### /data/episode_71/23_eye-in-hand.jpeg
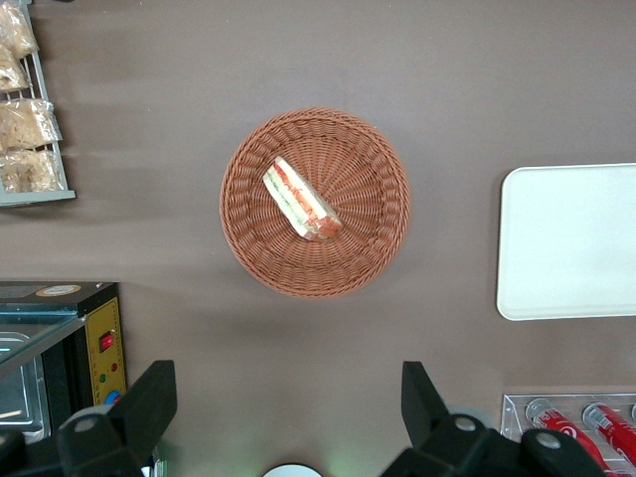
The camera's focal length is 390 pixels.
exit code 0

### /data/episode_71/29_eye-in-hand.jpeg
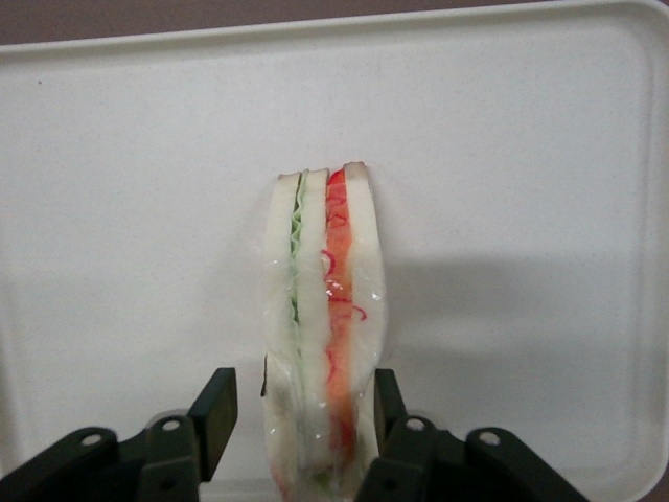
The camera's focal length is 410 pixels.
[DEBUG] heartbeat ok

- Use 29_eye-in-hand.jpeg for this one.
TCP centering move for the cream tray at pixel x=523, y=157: Right by 4.3 inches; up by 3.7 inches.
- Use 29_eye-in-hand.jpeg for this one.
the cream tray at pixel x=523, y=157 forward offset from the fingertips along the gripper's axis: 2.4 inches.
